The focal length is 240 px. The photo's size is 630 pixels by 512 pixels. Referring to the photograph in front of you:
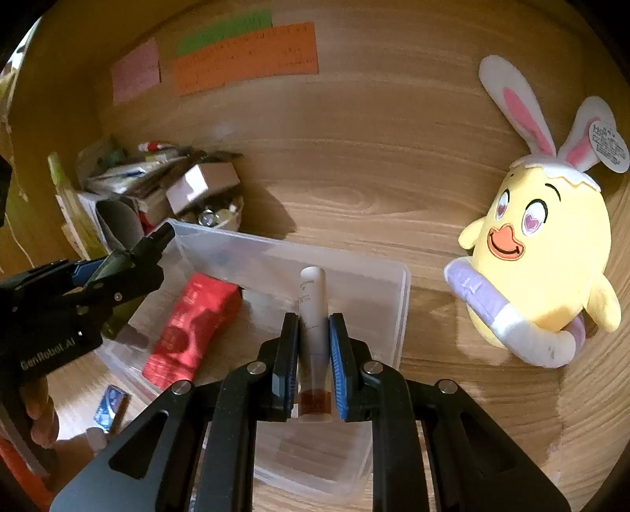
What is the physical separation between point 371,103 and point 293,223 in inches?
7.50

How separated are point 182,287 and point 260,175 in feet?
0.573

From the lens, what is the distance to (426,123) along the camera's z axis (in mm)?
200

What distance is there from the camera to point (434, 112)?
18.9 cm

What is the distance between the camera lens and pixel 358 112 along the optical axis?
21.7 cm

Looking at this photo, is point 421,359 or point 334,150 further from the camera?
point 334,150

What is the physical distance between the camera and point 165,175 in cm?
25.8

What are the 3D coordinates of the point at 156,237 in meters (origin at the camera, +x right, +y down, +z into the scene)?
(-0.111, -0.017, 0.150)

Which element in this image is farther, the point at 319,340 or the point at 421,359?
the point at 421,359

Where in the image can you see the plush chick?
(547, 252)

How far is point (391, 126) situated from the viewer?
21.6cm

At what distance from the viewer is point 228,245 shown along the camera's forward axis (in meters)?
0.225

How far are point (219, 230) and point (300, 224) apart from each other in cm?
13.6

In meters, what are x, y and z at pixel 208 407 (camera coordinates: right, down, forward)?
(-0.032, 0.046, 0.062)

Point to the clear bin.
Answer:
(402, 299)

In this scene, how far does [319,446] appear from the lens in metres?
0.142

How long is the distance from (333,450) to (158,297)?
0.239 metres

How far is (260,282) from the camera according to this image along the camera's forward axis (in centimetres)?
24.5

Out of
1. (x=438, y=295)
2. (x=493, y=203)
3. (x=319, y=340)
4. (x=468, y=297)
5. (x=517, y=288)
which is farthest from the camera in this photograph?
(x=438, y=295)
